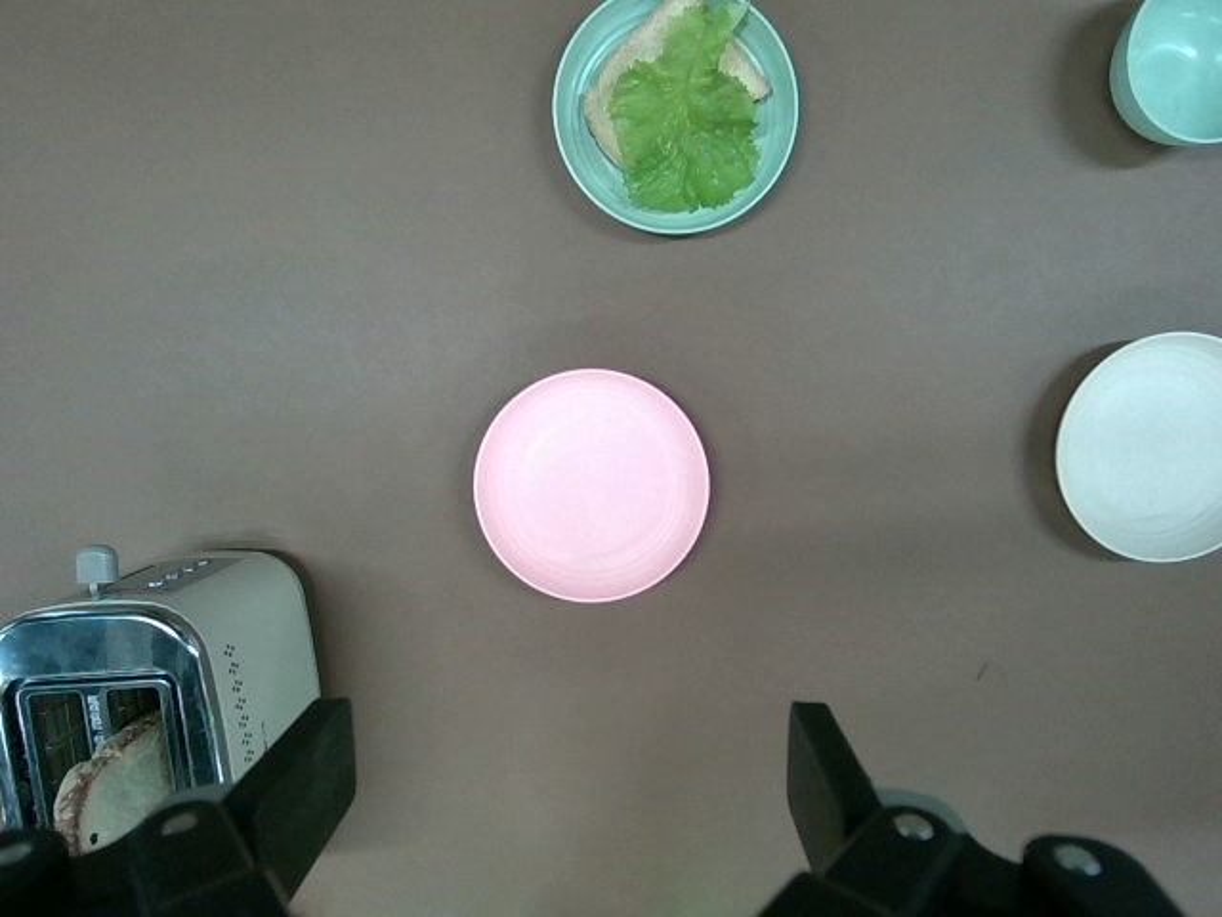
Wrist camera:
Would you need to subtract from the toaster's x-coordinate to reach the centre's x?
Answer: no
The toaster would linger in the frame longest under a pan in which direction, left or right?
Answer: left
